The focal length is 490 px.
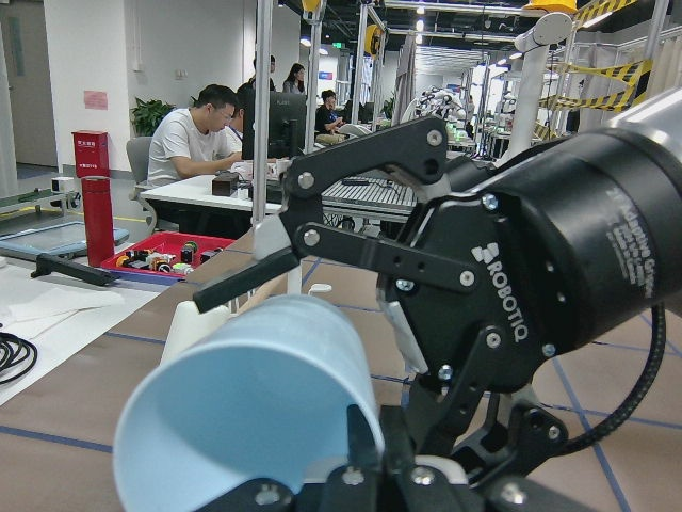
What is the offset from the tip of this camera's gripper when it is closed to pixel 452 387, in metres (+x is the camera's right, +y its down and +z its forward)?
(0.028, -0.010, 0.022)

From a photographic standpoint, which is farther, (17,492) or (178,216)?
(178,216)

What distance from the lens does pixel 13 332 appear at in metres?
0.901

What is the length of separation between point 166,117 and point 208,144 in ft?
0.845

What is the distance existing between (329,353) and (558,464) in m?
0.548

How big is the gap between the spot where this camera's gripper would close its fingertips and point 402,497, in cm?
5.2

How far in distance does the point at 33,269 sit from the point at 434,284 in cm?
128.2

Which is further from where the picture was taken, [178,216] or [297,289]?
[178,216]

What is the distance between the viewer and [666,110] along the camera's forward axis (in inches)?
7.38

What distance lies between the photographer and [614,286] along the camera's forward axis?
0.166 metres

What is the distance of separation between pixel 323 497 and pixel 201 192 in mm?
2253

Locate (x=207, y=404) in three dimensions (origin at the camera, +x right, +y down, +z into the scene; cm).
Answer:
(-5.3, 5.7, 19.1)

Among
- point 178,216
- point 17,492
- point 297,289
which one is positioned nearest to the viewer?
point 17,492

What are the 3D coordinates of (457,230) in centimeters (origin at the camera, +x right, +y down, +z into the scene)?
(4.1, -1.0, 17.8)

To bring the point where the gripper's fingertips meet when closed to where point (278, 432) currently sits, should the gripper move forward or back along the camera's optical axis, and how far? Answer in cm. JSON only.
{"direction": "forward", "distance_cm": 4.1}

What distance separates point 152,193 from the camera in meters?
2.202

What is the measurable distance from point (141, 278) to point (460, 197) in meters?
1.101

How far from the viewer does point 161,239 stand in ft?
4.632

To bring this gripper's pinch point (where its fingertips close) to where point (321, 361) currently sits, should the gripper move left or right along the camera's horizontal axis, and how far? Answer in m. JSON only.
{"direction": "left", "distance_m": 0.019}

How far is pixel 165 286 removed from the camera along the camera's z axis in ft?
3.770

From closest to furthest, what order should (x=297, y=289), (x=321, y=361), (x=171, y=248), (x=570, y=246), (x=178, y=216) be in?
(x=321, y=361) → (x=570, y=246) → (x=297, y=289) → (x=171, y=248) → (x=178, y=216)

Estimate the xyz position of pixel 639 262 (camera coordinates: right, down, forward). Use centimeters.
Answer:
(10.0, 0.2, 16.7)

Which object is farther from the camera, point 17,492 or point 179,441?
point 17,492

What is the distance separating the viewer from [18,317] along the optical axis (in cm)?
95.6

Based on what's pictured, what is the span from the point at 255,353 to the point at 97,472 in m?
0.411

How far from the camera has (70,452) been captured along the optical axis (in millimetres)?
527

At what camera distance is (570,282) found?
0.166 meters
